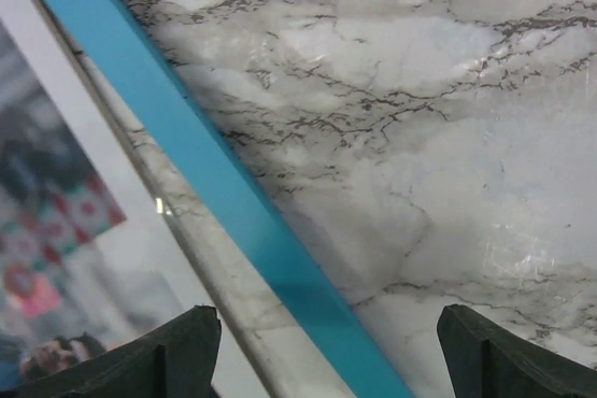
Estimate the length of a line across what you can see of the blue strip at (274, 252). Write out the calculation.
True size ~ 2.1 cm
Opposite edges: (256, 267), (295, 236)
Size in pixels = sqrt((295 - 256)**2 + (267 - 236)**2) = 50 px
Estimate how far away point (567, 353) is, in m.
0.19
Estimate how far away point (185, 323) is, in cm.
12.2
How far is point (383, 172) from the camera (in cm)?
17.1
